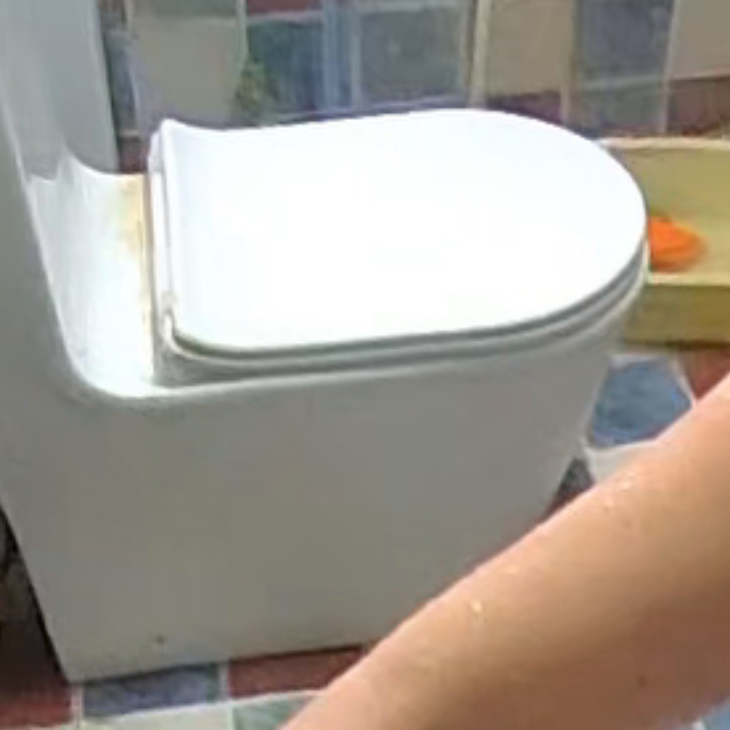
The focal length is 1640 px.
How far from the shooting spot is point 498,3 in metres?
2.204

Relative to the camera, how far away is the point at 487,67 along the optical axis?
2309 millimetres

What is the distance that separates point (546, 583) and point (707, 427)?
0.052 m

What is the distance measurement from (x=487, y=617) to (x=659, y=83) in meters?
2.181

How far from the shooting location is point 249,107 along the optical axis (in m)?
2.237

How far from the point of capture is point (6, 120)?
4.067 ft

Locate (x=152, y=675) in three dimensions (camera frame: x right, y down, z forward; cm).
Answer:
(-21.3, 31.1, 162.1)

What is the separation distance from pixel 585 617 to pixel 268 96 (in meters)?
1.907

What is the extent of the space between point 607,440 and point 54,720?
0.745m

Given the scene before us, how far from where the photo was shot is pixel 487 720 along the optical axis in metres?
0.374

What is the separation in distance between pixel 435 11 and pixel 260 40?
229mm

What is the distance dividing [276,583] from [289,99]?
87.7 centimetres

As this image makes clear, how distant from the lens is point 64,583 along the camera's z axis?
1.538 meters

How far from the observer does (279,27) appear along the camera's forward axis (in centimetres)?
213.5

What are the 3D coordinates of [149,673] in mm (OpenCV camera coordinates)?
(-216, 308, 1619)

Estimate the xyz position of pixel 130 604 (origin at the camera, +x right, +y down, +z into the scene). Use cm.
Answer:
(-22.7, 23.2, 157.0)

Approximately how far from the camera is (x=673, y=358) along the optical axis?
78.74 inches

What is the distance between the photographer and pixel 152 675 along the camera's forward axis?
5.317 ft
